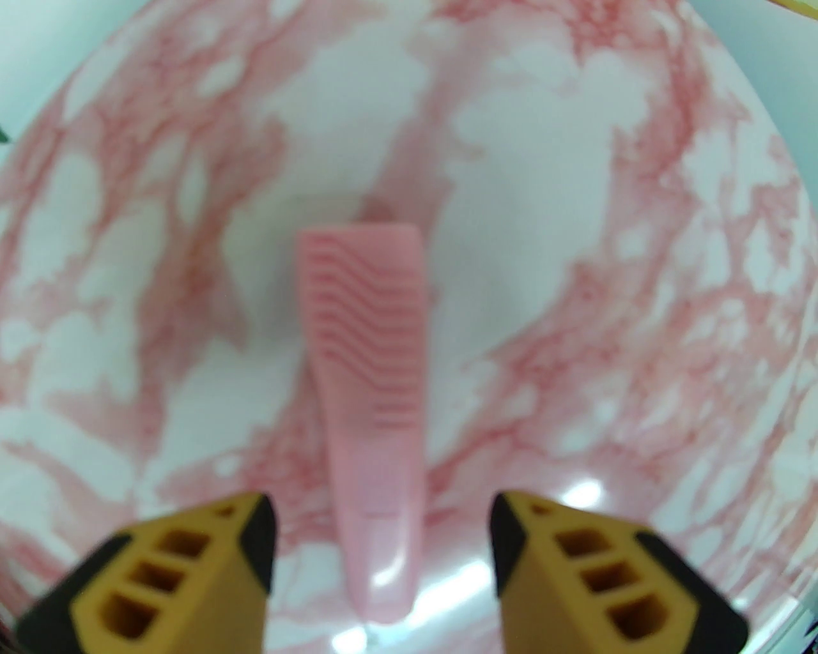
**From the fingertips, how far forward (along the gripper axis) is the pink cutter seen at (362, 395) (cm)?**
4 cm

**Within 2 cm, is the end effector aimed at the pink cutter seen at (362, 395)?**
Yes

